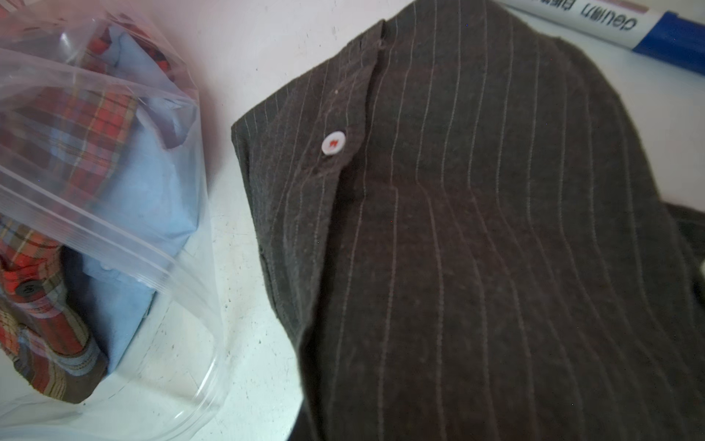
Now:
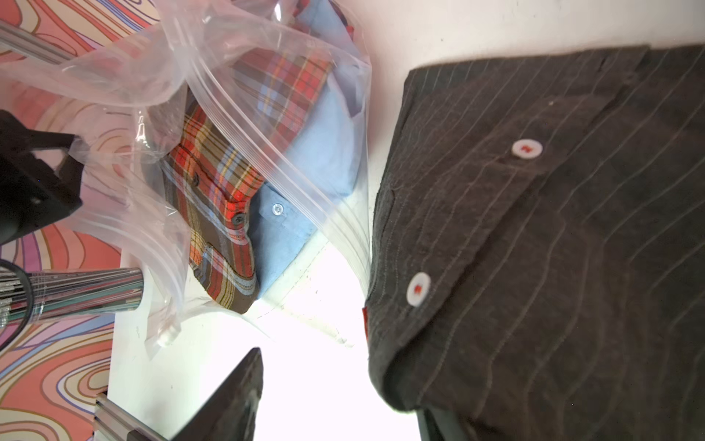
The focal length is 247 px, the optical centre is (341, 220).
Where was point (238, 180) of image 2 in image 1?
[21, 241]
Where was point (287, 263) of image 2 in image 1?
[137, 321]
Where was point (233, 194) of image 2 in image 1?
[15, 259]
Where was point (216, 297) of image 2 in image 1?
[44, 389]
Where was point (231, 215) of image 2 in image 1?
[13, 286]
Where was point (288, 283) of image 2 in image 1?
[142, 345]
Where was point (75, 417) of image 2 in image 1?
out of view
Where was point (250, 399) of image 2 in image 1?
out of view
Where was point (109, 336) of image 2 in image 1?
out of view
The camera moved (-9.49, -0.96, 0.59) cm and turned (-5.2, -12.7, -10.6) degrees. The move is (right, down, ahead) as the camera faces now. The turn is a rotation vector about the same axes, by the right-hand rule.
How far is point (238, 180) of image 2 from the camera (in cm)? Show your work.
In image 1: (21, 241)
Lens distortion: small
Without the rotation = (21, 241) rotated by (5.2, 12.7, 10.6) degrees = (138, 174)
Disparity in x = 138 - 238 = -100 px
Pixels from centre = 138 - 341 = -203 px
Depth = (focal length · move right - pixels from centre · move ahead) / disparity = (247 · (-9.49) - (-203) · 0.59) / (-100) = (-2344.03 - (-119.77)) / (-100) = -2224.26 / (-100) = 22.2 cm
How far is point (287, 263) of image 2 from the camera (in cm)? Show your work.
In image 1: (137, 321)
Lens distortion: small
Without the rotation = (137, 321) rotated by (5.2, 12.7, 10.6) degrees = (209, 256)
Disparity in x = 209 - 287 = -78 px
Pixels from centre = 209 - 341 = -132 px
Depth = (focal length · move right - pixels from centre · move ahead) / disparity = (247 · (-9.49) - (-132) · 0.59) / (-78) = (-2344.03 - (-77.88)) / (-78) = -2266.15 / (-78) = 29.1 cm
